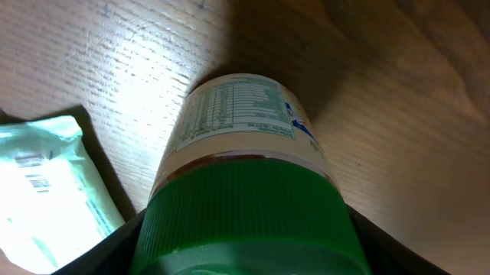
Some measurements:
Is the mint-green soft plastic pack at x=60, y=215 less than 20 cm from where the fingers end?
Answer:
Yes
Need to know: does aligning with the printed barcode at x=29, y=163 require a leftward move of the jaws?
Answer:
Yes
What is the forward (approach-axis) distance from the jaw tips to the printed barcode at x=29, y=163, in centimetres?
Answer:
Estimated 3.5 cm.
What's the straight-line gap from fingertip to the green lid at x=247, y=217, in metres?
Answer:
Looks like 0.042 m.
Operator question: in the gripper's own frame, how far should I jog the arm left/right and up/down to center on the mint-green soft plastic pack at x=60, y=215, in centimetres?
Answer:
The gripper should go 10.7 cm left and 3.1 cm down.
